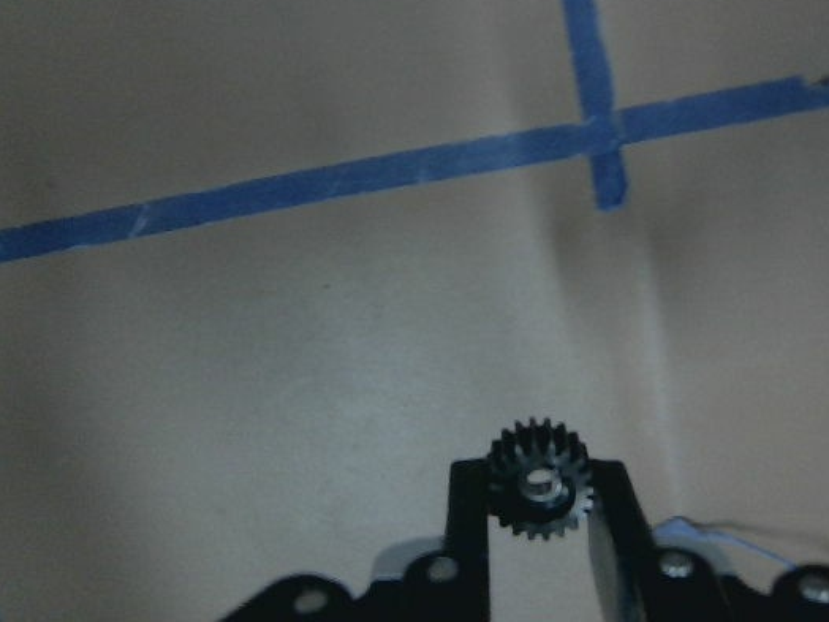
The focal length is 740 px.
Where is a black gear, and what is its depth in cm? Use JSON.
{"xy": [540, 478], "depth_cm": 15.6}
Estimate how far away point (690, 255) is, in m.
0.212
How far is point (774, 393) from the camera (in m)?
0.220
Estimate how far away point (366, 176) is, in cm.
21.4
